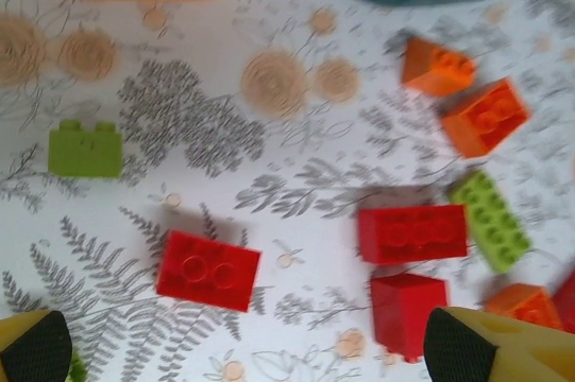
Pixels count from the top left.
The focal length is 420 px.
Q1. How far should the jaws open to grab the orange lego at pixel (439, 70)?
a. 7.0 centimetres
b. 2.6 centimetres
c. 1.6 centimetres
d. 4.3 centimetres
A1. d

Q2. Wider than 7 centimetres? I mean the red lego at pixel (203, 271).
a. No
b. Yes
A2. a

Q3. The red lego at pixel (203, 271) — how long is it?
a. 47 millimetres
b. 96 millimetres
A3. a

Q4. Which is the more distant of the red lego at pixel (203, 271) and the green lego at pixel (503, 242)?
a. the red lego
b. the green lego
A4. b

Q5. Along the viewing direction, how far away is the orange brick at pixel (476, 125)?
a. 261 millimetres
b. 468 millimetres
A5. a

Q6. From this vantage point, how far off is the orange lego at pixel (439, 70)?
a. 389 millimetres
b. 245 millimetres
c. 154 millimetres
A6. b

